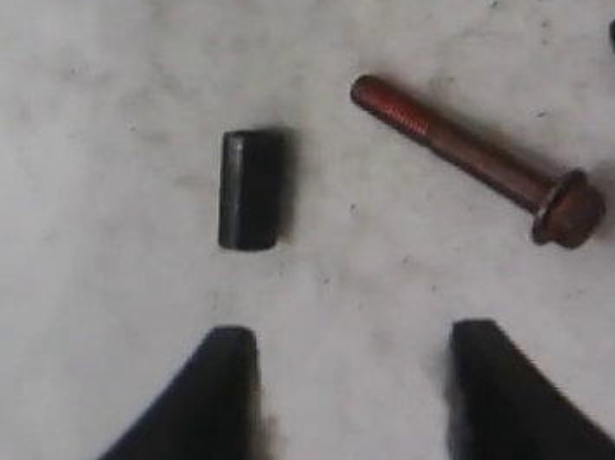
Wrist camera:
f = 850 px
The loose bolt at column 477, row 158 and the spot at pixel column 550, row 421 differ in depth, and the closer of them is the spot at pixel column 550, row 421.
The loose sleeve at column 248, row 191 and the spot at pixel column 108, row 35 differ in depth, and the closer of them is the loose sleeve at column 248, row 191.
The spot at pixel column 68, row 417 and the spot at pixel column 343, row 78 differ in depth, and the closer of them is the spot at pixel column 343, row 78.
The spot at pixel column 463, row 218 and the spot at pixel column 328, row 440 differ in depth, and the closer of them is the spot at pixel column 463, row 218.
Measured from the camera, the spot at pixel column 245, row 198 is 25.1 centimeters away.
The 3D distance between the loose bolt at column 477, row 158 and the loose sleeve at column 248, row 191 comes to 7.2 centimeters.
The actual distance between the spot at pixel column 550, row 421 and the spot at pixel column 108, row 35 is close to 23.9 centimeters.
